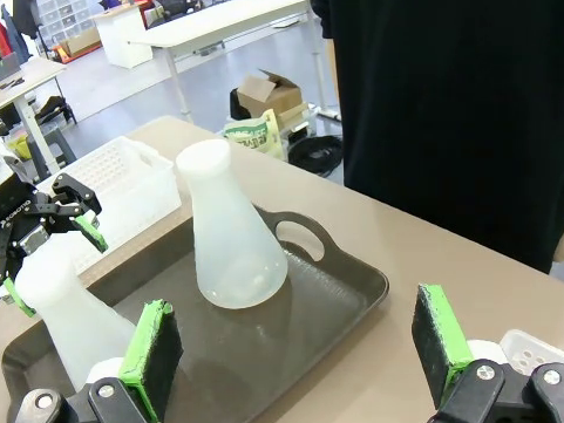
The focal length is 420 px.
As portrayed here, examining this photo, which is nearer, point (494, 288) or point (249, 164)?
point (494, 288)

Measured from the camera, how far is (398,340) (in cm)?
38.2

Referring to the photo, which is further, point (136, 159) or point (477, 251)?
point (136, 159)

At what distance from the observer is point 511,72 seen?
14.53 inches

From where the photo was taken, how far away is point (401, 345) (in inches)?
14.85

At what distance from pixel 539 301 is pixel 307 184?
0.356 m

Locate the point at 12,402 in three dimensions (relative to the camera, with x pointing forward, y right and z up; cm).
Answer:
(36.4, -29.3, -20.8)

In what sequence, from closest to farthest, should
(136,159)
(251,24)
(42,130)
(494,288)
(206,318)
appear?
(494,288) < (206,318) < (136,159) < (251,24) < (42,130)

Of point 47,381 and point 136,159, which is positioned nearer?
point 47,381

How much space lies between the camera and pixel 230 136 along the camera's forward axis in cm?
206.1

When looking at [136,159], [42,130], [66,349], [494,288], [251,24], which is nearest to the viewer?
[66,349]

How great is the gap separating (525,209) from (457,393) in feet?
1.473

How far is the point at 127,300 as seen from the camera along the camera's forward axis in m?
0.491

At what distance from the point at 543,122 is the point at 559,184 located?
0.096 m

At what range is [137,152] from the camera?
67.6 centimetres

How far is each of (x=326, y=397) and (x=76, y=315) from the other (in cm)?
22.8

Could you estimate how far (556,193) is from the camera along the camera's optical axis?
1.440ft

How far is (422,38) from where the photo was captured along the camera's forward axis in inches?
16.04

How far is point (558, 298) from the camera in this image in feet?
1.207

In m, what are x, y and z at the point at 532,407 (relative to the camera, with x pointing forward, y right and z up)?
(0.080, 0.058, -0.046)

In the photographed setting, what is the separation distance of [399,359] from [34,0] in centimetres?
421.3

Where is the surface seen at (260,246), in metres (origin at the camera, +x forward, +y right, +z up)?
(0.427, -0.021, -0.035)

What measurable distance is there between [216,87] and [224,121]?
77.4 cm
